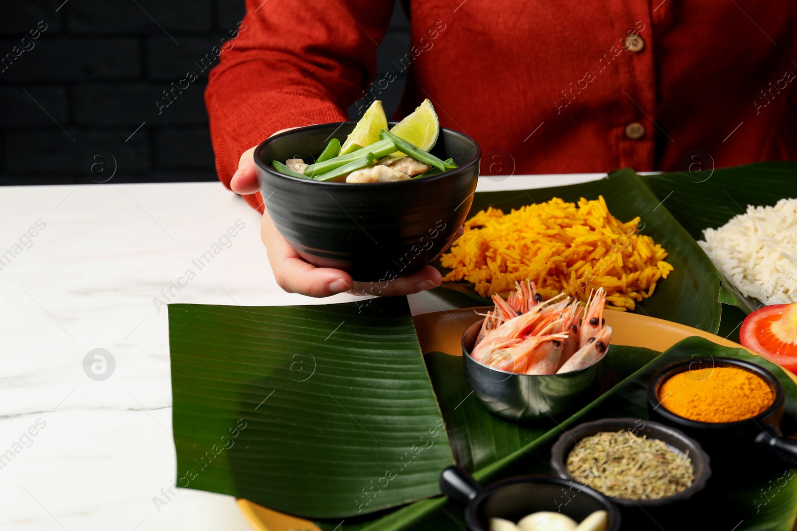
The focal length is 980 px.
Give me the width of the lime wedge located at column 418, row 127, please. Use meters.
0.025 m
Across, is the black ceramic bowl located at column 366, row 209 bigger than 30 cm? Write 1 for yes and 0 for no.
0
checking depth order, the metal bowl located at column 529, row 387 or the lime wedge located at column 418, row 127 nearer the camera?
The metal bowl
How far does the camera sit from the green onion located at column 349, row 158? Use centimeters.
59.7 cm
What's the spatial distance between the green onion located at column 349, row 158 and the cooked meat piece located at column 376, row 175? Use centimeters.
3.7 cm
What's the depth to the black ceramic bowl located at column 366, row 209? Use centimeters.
56.1 cm
